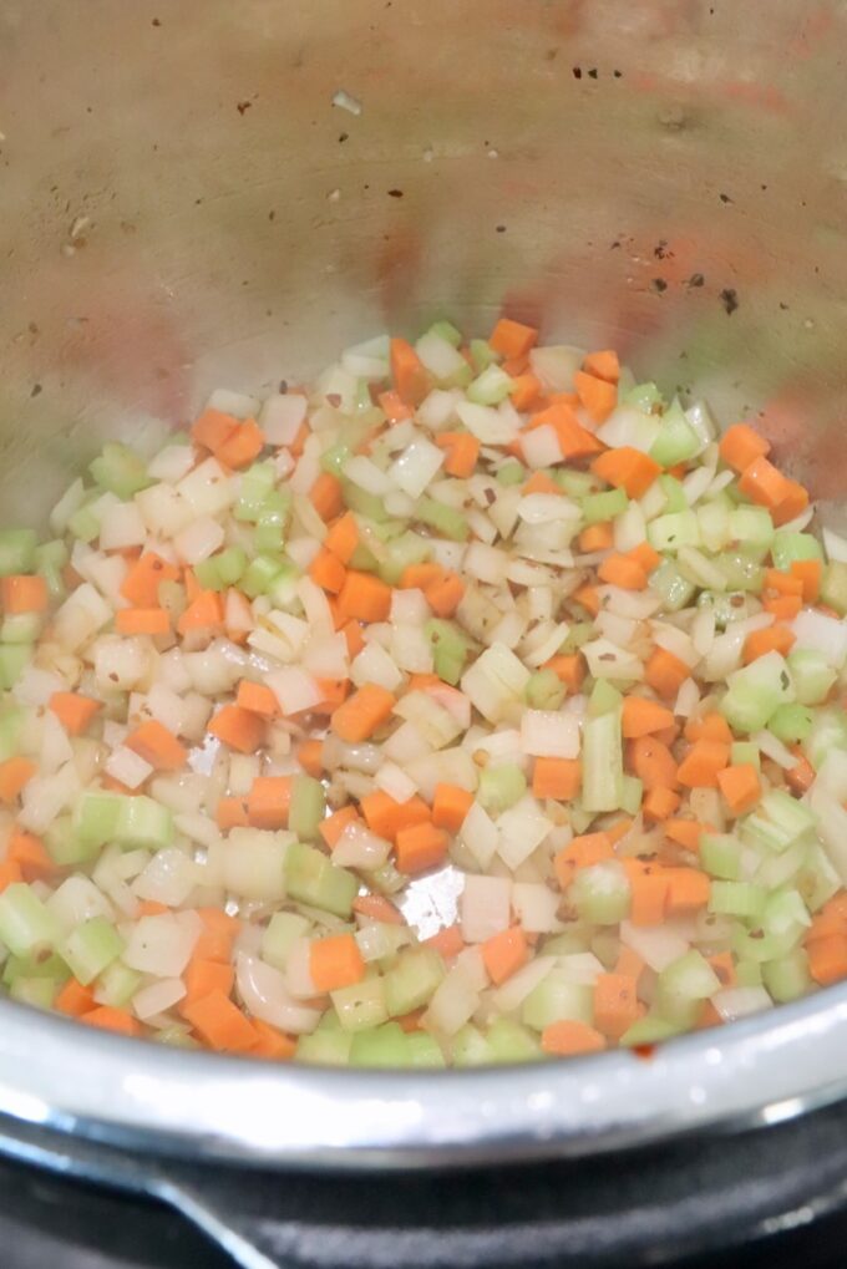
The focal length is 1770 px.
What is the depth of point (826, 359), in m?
0.416
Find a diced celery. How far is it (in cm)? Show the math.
Pixel: (602, 762)
Endpoints: (600, 810), (604, 714)
Size in pixels = sqrt((604 - 600)**2 + (810 - 714)**2) = 96 px
True size ~ 2.1 cm
Distance from the camera = focal length * true size / size in pixels = 1770 * 2.1 / 96 = 38.7 cm
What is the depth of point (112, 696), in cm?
40.9
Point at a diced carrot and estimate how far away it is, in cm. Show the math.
Pixel: (221, 1024)
Endpoints: (191, 1003), (254, 1047)
Size in pixels = sqrt((254 - 191)**2 + (1047 - 1003)**2) = 77 px
True size ~ 1.6 cm
Distance from the camera = focal length * true size / size in pixels = 1770 * 1.6 / 77 = 36.8 cm
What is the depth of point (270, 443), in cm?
44.4
